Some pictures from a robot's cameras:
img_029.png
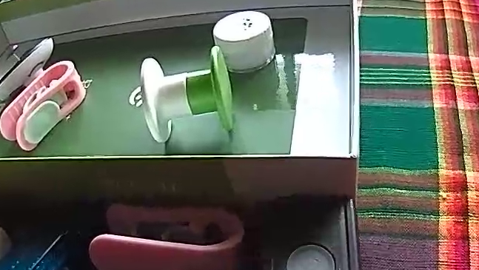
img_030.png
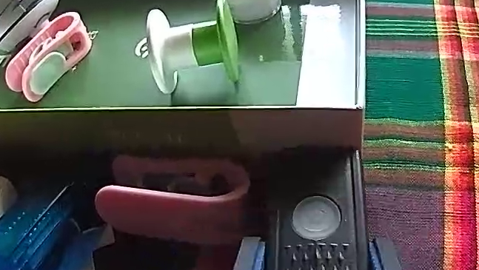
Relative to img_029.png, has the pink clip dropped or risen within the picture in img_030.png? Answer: risen
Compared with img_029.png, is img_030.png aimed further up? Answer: no
